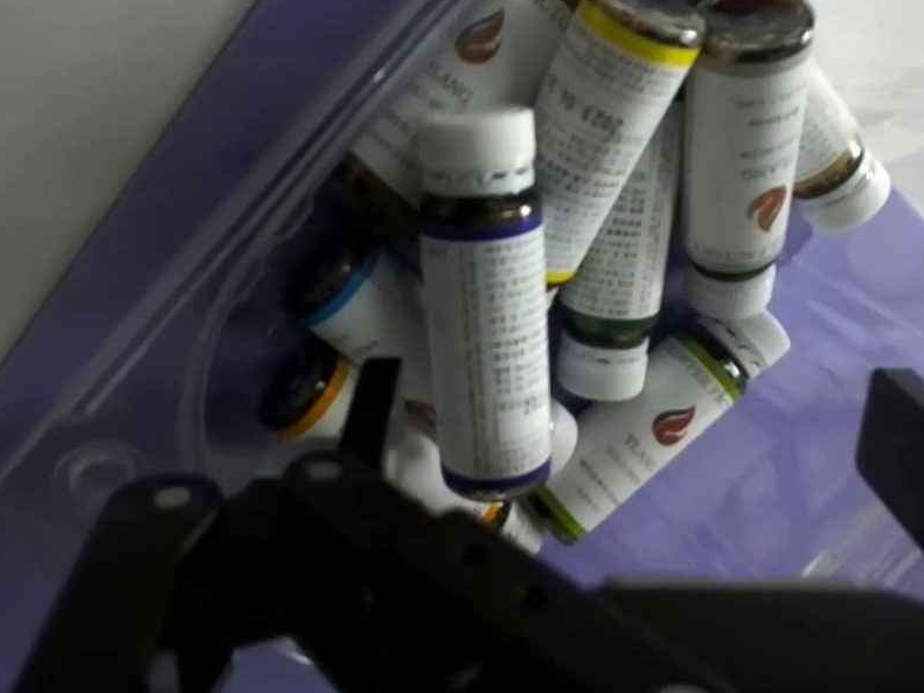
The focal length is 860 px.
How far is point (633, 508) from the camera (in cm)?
23.8
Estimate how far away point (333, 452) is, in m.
0.119
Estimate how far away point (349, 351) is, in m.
0.175
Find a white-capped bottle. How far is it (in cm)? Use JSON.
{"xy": [480, 205], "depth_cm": 15.1}
